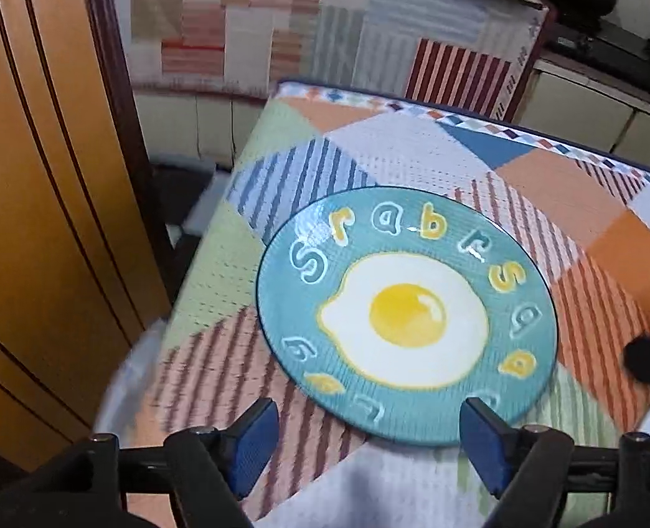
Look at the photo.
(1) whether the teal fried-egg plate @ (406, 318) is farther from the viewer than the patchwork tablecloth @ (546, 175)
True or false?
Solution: false
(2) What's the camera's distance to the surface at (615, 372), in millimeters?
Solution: approximately 293 mm
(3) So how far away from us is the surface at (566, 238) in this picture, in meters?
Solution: approximately 0.383 m
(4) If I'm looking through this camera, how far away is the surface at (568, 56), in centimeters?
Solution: approximately 106.0 cm
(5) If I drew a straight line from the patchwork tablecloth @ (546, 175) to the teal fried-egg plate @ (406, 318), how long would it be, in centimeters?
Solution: approximately 26.2 cm
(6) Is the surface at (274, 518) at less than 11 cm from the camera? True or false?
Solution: false
